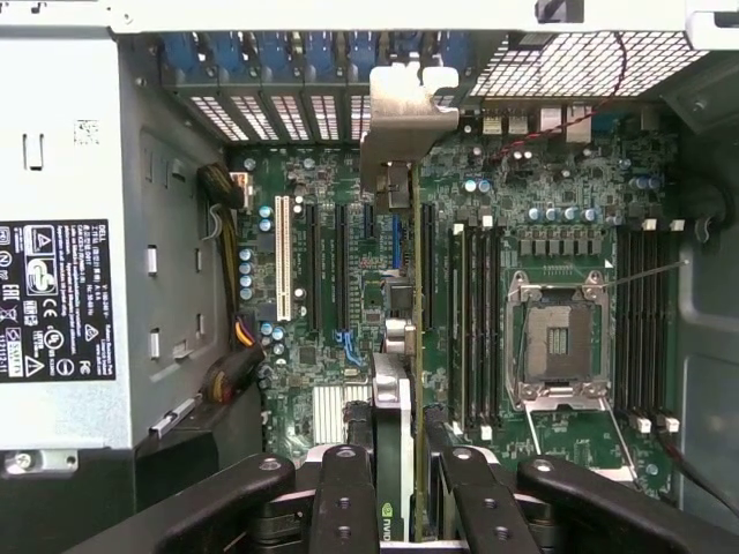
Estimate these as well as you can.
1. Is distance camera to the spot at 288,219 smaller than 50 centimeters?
yes
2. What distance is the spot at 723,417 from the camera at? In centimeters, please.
~29.8 centimeters
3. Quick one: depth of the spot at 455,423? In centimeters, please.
~32.7 centimeters
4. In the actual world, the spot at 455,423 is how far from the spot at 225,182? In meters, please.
~0.224 meters
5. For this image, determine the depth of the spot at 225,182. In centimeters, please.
~25.7 centimeters
